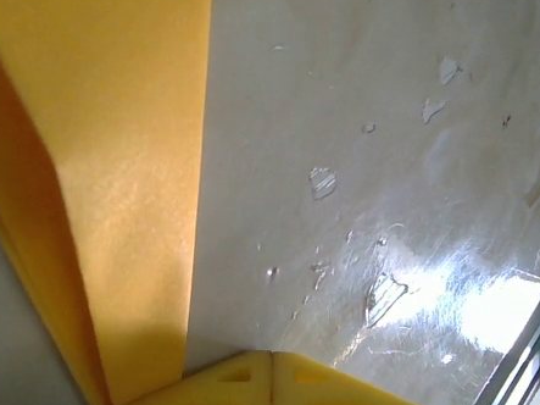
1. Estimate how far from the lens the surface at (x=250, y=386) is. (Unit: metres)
Close to 0.076 m.
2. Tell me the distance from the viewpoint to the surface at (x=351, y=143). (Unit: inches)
Estimated at 3.8 in.
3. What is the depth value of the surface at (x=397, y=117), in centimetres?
It's 10.4 cm away.
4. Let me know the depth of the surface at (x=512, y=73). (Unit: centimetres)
Roughly 14.0 cm from the viewpoint.
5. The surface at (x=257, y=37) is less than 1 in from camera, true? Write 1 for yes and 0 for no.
0
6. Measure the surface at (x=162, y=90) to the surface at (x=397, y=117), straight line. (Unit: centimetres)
roughly 6.1 cm
